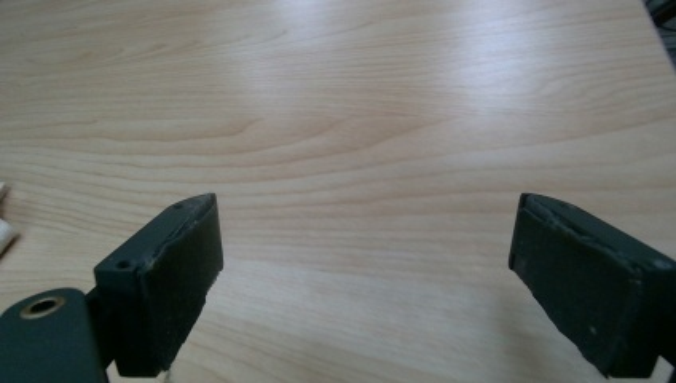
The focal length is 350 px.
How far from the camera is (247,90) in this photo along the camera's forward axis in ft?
0.731

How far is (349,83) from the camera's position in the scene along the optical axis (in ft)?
0.659

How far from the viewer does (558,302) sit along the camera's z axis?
76 mm

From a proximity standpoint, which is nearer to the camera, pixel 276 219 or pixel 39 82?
pixel 276 219

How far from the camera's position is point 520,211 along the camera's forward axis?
0.287ft

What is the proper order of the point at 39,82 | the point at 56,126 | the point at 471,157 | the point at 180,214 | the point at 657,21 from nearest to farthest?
the point at 180,214, the point at 471,157, the point at 657,21, the point at 56,126, the point at 39,82

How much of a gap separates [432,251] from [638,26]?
6.39 inches

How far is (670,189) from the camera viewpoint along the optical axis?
121mm

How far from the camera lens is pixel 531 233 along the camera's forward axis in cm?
8.3

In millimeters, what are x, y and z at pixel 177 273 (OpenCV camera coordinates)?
(-33, 17, 72)

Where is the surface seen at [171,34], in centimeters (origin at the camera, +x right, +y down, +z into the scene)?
(-14.9, -14.1, 31.0)

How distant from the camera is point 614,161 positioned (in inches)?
5.20

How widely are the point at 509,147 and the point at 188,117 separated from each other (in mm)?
185

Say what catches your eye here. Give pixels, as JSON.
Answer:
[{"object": "sock", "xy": [3, 232]}]

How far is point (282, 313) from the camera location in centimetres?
12.7

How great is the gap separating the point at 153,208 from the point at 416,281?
0.136 metres

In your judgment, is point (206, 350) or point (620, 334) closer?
point (620, 334)

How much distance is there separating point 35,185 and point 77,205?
49 millimetres
